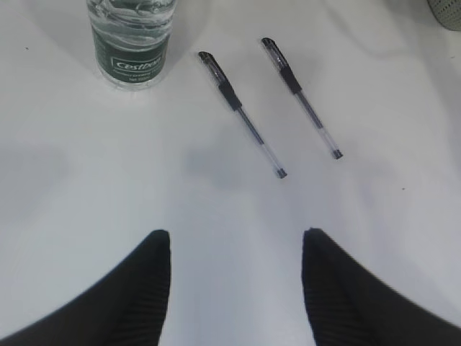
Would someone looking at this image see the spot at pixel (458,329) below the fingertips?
yes
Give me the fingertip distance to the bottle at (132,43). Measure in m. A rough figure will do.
0.19
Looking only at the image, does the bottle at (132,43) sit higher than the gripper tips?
yes
